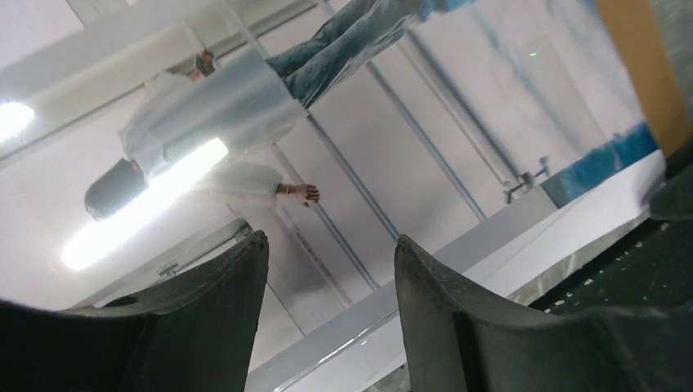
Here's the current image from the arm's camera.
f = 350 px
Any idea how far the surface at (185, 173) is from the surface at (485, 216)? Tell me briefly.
Around 155 mm, point to point.
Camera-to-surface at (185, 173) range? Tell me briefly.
Around 160 mm.
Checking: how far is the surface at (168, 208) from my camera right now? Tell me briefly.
That's 161 mm.
